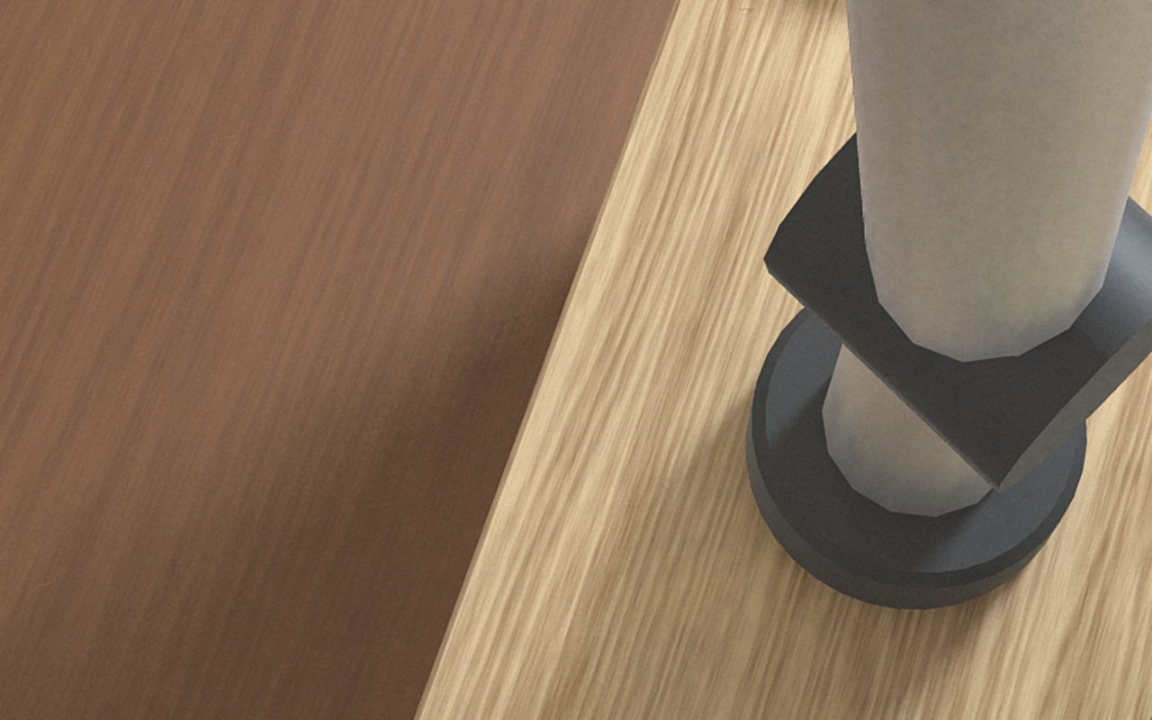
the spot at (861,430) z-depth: 801 mm
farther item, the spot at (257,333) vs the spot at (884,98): the spot at (257,333)
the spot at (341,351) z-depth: 1752 mm
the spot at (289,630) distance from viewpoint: 1694 mm
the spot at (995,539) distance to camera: 841 mm
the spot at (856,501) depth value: 844 mm
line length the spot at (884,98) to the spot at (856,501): 344 mm
